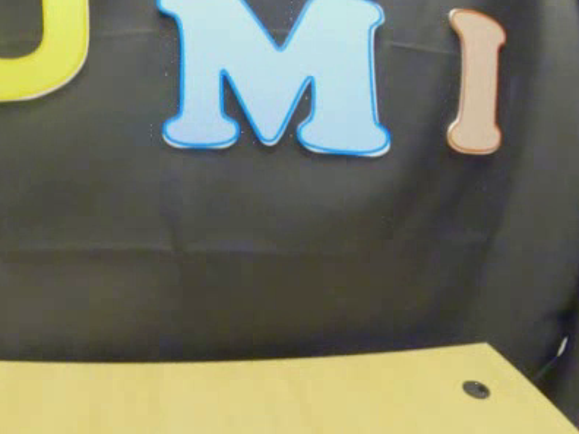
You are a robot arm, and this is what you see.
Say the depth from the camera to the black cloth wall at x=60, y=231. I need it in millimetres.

746mm

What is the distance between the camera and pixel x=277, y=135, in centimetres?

82.6cm

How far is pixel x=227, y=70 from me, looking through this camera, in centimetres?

78.3cm

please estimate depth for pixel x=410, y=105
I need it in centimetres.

90.3cm

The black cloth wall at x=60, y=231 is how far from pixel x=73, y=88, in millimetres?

297mm

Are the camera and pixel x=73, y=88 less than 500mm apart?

No

